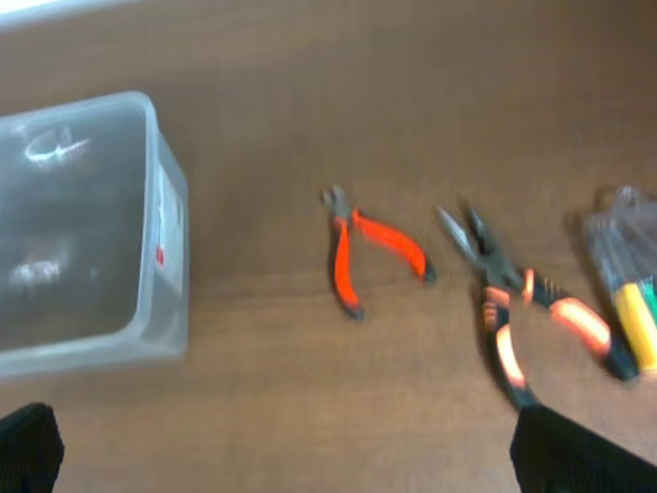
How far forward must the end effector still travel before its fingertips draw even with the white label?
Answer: about 9.6 inches
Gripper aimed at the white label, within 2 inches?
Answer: no
